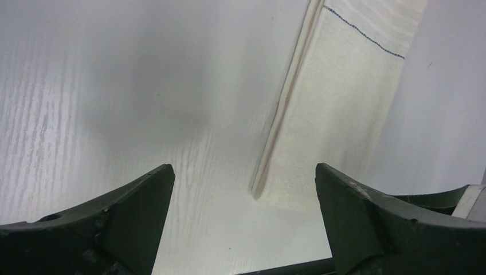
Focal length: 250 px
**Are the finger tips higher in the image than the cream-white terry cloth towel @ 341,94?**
No.

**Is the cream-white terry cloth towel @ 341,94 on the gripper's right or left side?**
From what I can see, right.

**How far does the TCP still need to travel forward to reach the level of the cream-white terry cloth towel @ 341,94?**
Roughly 14.9 cm ahead of the tips.

